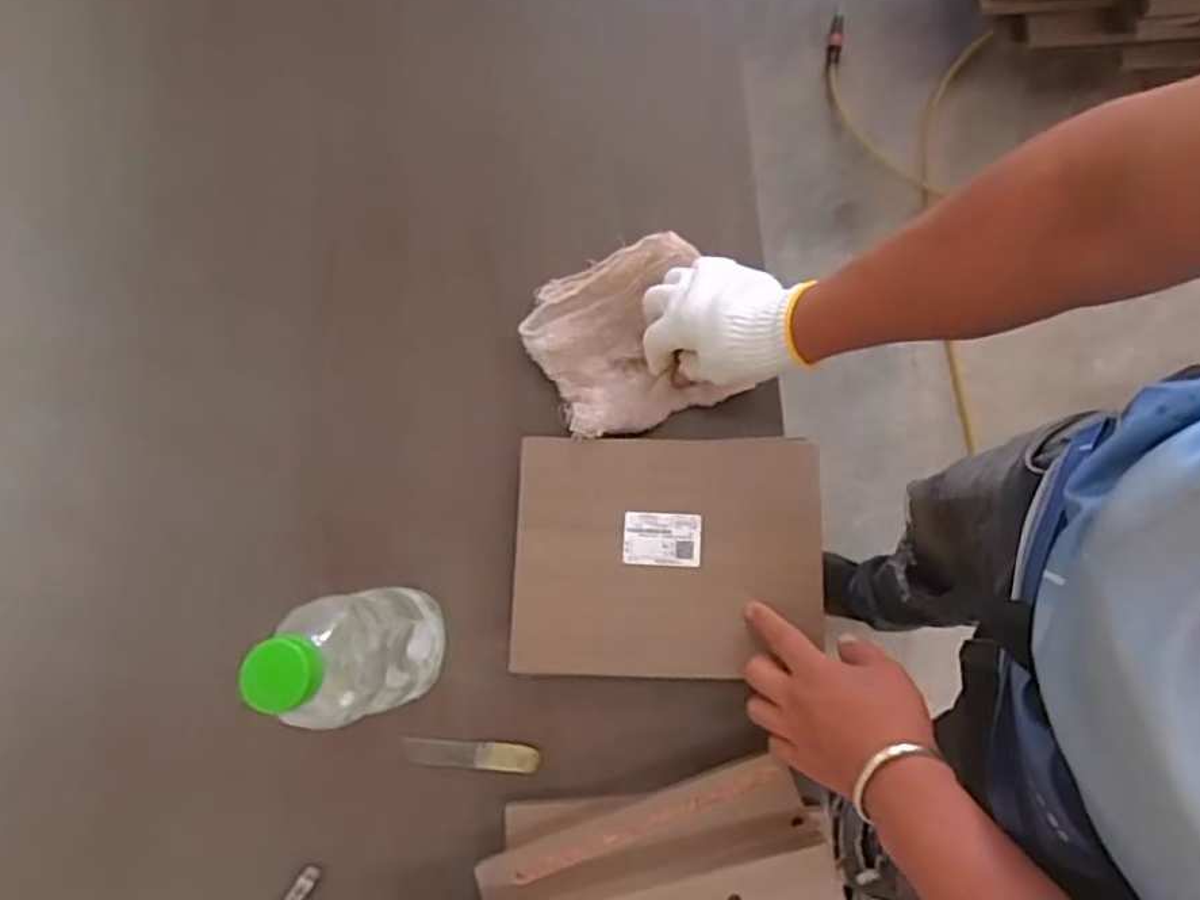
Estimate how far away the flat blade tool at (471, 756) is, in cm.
61.8
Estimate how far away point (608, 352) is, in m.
0.651
